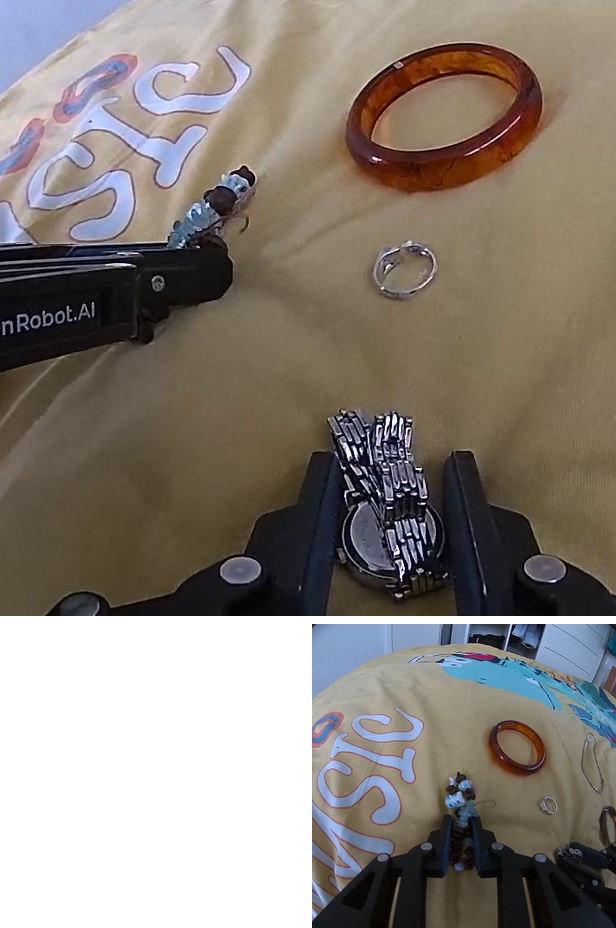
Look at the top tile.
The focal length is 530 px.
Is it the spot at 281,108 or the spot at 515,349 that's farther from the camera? It would be the spot at 281,108.
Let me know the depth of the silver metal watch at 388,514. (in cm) Depth: 10.0 cm.
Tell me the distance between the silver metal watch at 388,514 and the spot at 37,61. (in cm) The distance is about 152.2 cm.
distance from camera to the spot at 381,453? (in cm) The camera is 10.9 cm from the spot at 381,453.
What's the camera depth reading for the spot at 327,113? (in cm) Looks like 21.5 cm.
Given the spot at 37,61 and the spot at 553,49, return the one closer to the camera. It's the spot at 553,49.
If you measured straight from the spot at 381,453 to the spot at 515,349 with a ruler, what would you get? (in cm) Estimated: 4.0 cm.
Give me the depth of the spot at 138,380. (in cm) Its depth is about 15.4 cm.
